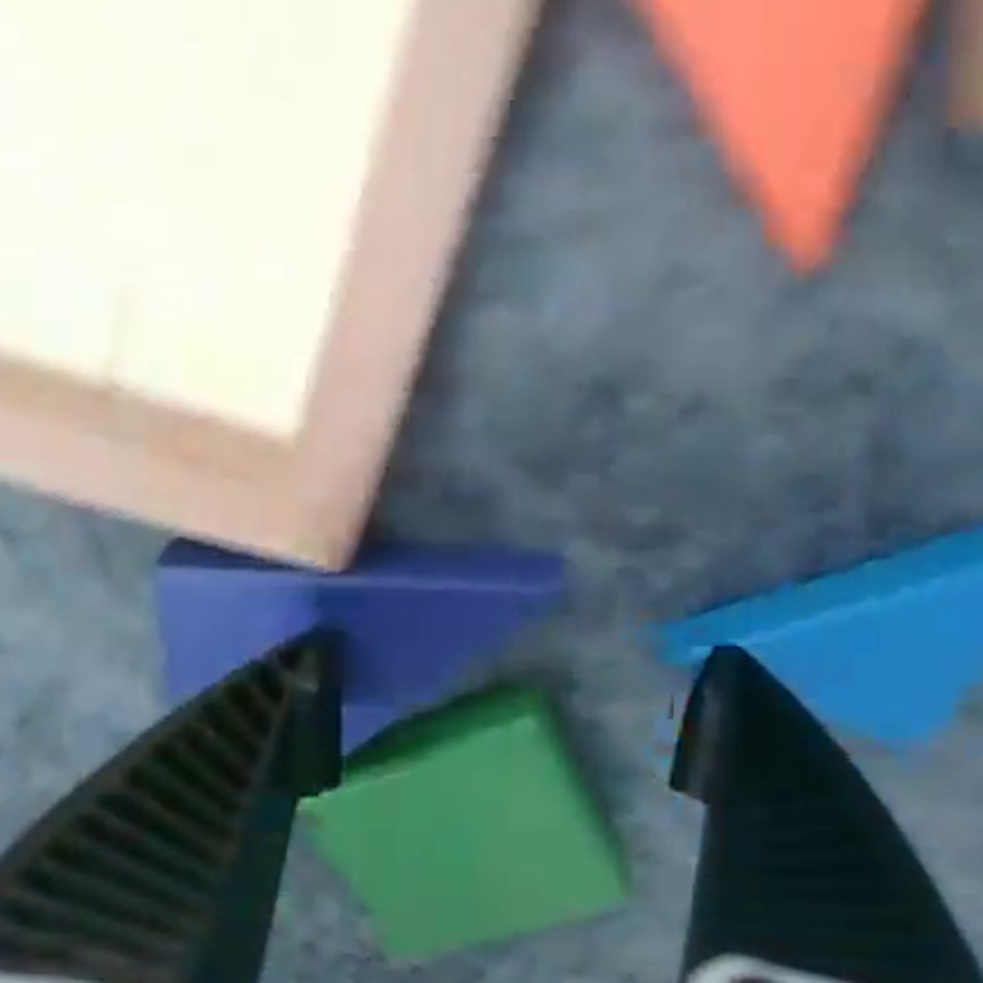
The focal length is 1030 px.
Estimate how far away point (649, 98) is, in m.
0.101
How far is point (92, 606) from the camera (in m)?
0.134
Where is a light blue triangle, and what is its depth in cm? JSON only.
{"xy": [888, 629], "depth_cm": 12.1}
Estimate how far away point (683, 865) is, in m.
0.151
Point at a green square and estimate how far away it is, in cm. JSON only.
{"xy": [465, 820], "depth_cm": 13.7}
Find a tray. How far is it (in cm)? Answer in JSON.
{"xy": [424, 253], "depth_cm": 9.9}
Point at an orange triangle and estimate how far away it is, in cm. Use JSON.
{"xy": [781, 60], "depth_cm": 9.1}
